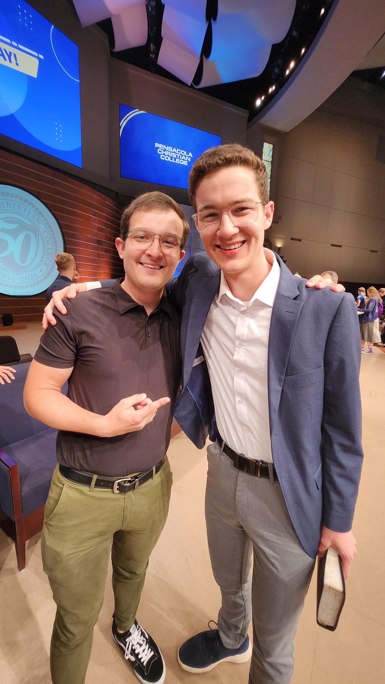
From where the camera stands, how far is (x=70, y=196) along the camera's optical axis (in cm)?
652

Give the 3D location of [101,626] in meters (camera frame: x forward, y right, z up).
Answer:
(1.59, -0.49, -1.54)

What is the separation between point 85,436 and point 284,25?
380 inches

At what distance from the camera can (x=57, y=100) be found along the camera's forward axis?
6105 mm

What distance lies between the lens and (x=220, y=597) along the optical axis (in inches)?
69.5

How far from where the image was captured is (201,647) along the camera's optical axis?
1460mm

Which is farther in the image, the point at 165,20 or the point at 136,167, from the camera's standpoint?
the point at 136,167

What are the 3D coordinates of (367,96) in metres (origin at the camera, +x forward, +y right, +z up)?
(13.10, 7.79, 10.91)

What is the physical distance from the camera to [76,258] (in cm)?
686

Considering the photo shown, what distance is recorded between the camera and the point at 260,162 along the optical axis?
1.03 metres

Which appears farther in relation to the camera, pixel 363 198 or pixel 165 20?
pixel 363 198

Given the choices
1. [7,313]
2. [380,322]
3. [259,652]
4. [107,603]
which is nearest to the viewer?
[259,652]

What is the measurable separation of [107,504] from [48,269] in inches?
239

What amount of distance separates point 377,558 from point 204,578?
1.25 m

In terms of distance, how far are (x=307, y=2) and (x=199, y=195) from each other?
903cm

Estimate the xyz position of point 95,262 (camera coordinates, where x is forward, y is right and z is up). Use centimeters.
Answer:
(755, -248, 203)

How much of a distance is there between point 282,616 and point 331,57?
10869mm

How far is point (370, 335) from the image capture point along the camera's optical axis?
28.2ft

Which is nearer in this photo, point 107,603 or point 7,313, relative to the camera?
point 107,603

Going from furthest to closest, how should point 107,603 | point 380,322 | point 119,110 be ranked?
1. point 380,322
2. point 119,110
3. point 107,603

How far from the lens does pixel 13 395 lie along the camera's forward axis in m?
2.48

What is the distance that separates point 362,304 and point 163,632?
10367mm

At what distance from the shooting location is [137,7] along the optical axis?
20.7 feet
